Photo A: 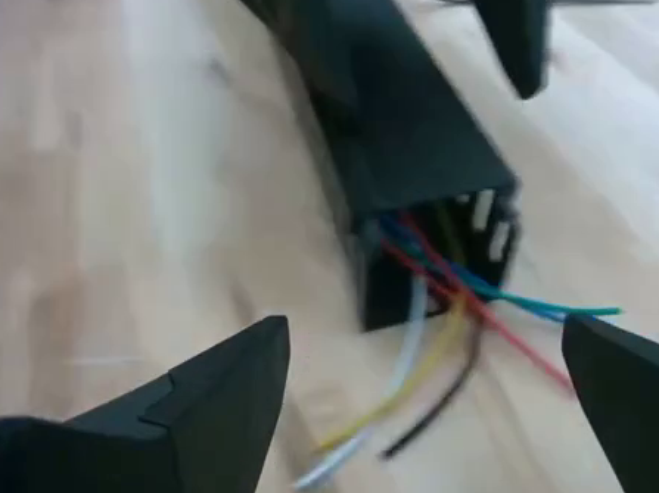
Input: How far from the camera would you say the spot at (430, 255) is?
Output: 15.3 centimetres
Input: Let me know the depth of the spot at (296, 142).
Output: 21.2 centimetres
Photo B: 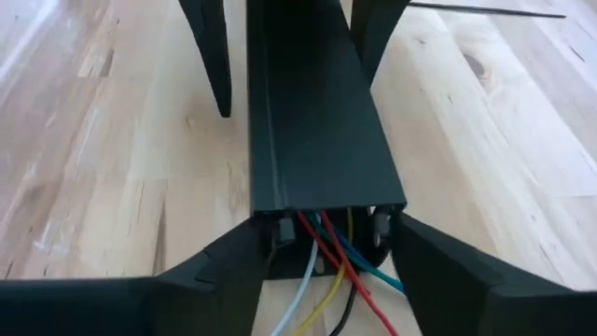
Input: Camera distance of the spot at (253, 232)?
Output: 8.6 centimetres
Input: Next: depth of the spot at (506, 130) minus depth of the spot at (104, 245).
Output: 5.0 centimetres
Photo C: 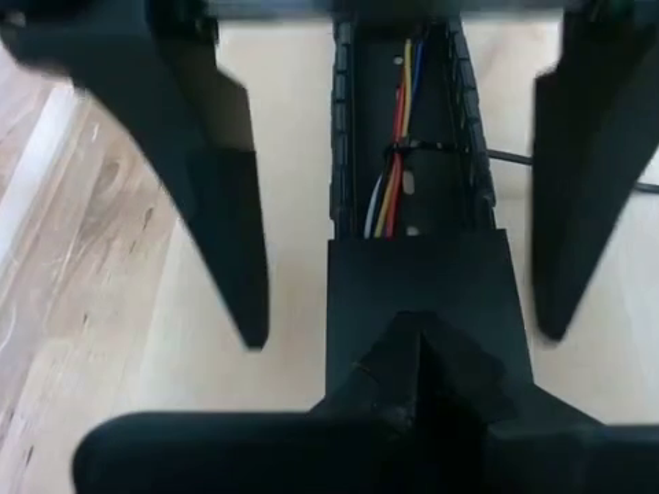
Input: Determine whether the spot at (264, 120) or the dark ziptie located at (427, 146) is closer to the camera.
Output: the dark ziptie located at (427, 146)
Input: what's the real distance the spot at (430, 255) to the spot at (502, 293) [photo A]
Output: 2.6 centimetres
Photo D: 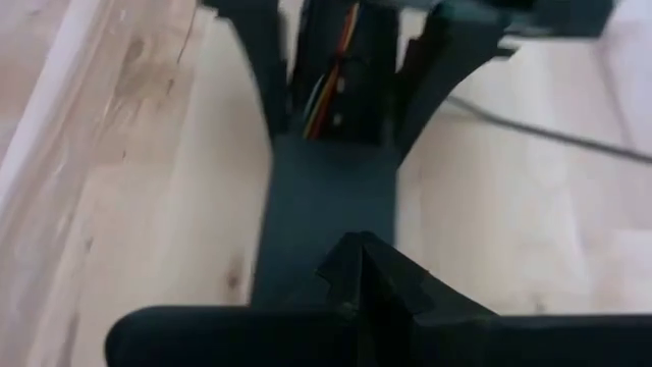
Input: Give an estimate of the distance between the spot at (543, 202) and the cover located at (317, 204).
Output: 14.1 centimetres
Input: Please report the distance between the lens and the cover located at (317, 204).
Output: 11.9 centimetres
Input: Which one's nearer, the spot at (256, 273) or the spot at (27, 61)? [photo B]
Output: the spot at (256, 273)
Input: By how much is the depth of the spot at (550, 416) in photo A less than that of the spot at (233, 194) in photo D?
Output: 4.6 centimetres
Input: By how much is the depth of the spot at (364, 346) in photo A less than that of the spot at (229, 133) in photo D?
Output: 4.0 centimetres
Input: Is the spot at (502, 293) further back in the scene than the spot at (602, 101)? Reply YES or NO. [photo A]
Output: NO
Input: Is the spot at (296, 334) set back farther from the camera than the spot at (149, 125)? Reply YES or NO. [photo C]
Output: YES
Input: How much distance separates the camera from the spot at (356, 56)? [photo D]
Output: 13.3 centimetres
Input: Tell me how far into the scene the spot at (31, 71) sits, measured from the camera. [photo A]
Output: 24.7 centimetres
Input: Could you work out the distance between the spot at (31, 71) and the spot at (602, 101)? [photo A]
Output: 28.4 centimetres
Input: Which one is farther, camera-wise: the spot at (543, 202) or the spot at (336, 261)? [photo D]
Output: the spot at (543, 202)
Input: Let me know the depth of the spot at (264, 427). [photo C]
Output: 3.4 centimetres
